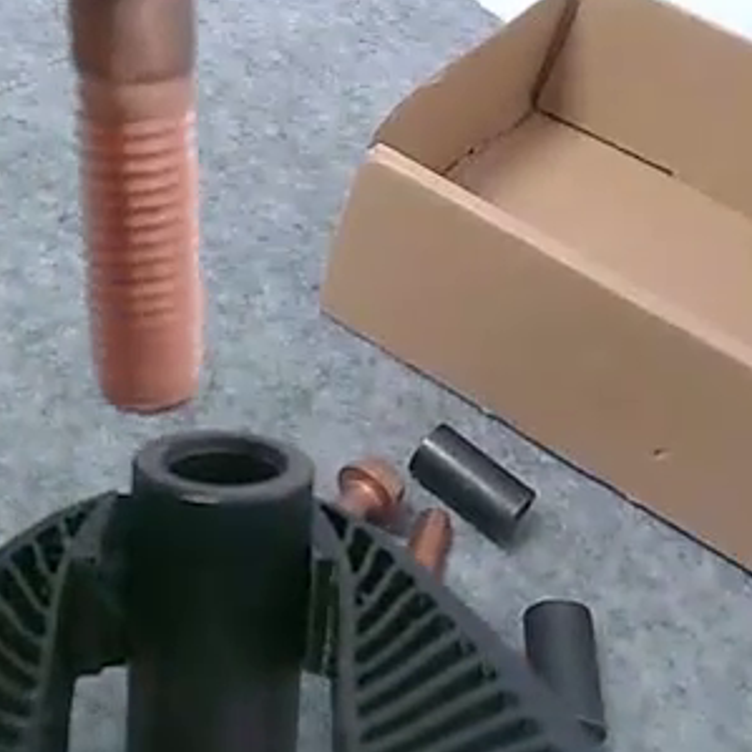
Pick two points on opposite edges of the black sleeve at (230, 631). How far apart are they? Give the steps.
Physical size: about 2.1 cm
Edges: (120, 634), (311, 630)
Size in the image = sqrt((311 - 120)^2 + (634 - 630)^2) = 191 px
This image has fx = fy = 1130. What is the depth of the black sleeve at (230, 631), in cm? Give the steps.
Distance = focal length * physical size / size in the image = 1130 * 2.1 / 191 = 12.4 cm
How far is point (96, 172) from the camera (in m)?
0.11
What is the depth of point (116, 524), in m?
0.12
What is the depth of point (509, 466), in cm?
35.2
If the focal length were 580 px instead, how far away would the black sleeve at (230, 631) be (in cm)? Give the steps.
Distance = focal length * physical size / size in the image = 580 * 2.1 / 191 = 6.4 cm
